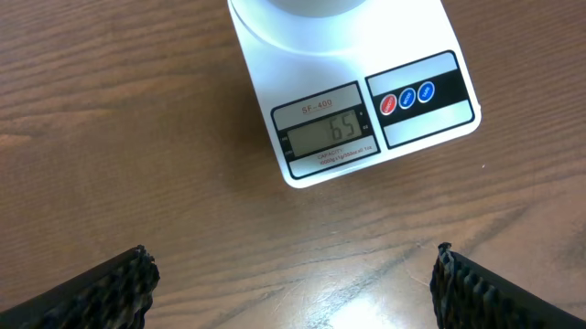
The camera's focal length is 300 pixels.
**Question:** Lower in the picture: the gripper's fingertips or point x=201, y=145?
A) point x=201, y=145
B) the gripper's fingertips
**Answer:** B)

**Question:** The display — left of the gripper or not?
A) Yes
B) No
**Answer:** B)

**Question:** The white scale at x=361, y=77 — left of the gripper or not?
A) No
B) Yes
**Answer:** A)

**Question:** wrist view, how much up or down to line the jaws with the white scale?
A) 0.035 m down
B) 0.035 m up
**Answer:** B)

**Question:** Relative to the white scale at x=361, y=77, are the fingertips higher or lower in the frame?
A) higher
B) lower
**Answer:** B)

